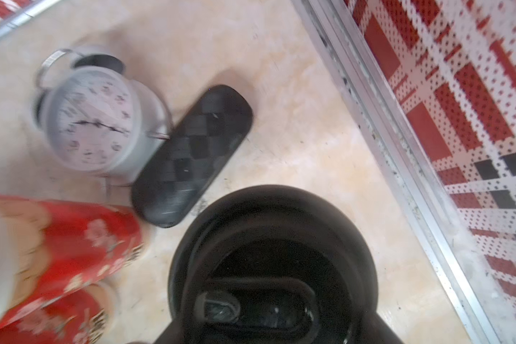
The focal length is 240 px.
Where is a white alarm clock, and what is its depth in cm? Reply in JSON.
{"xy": [101, 118], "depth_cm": 24.4}
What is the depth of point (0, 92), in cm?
30.9
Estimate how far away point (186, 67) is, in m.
0.289
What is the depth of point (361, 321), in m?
0.090
